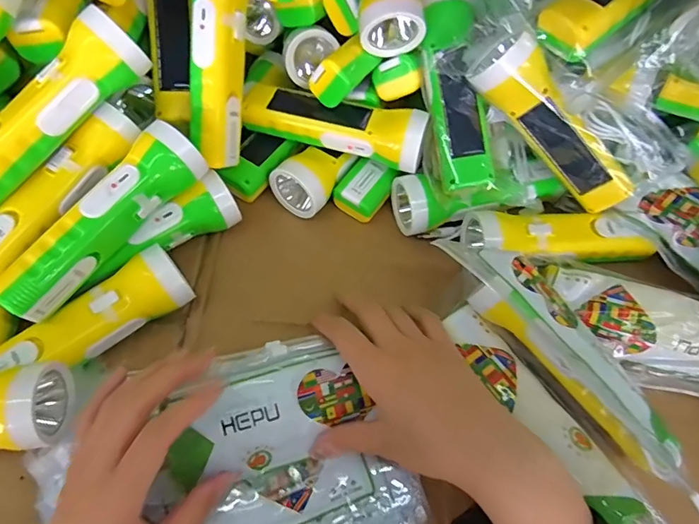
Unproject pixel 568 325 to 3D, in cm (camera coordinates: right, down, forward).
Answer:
(15.1, 4.4, 31.4)

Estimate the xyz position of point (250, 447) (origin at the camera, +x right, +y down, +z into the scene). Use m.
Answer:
(-0.067, 0.126, 0.310)

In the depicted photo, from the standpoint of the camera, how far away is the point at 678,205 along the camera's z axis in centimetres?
38.8

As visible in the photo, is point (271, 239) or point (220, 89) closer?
point (220, 89)

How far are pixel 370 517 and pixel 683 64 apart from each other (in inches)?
14.55

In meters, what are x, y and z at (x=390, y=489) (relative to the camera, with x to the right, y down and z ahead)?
(0.029, 0.160, 0.321)

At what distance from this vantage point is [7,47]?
33.8 centimetres

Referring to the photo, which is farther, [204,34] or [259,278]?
[259,278]

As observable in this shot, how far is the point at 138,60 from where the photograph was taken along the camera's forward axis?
1.099ft

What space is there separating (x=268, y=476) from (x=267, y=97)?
31.5 cm

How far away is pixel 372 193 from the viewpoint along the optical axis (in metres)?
0.413

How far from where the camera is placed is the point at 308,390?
317mm

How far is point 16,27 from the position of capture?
12.88 inches

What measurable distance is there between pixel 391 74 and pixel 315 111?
7.5cm

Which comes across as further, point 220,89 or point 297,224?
point 297,224

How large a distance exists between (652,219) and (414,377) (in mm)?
269

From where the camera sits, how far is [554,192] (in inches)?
16.58

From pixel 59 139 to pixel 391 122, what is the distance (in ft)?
0.832

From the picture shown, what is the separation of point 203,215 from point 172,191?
3.5 cm

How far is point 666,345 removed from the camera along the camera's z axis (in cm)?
35.1

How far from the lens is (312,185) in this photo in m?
0.412
